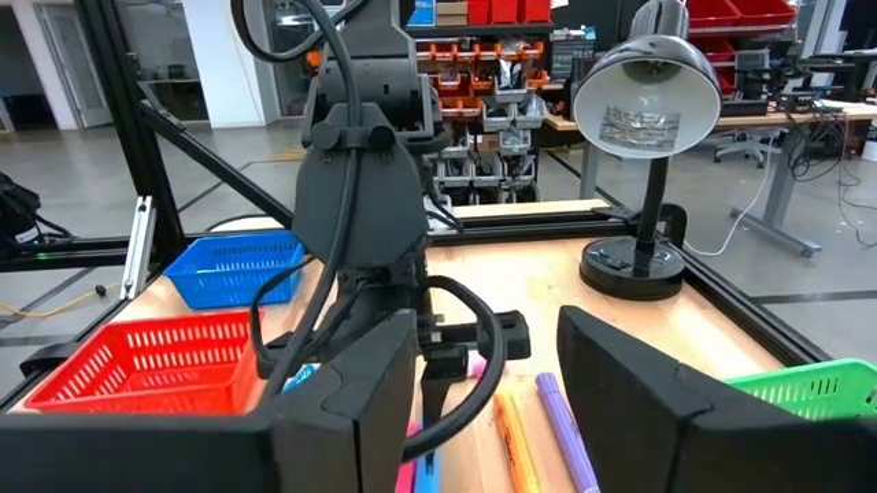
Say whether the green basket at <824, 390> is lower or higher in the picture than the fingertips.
The green basket at <824, 390> is lower in the picture.
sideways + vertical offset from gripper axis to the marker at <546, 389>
To line the gripper up with the marker at <546, 389>, it should move 79 millimetres to the right and 191 millimetres down.
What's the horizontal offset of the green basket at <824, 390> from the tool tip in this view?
In the left-right direction, the green basket is displaced from the claw by 279 millimetres to the right.
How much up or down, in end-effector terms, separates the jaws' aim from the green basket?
In the gripper's frame, the green basket sits relative to its pointing line, up or down, at 162 millimetres down.
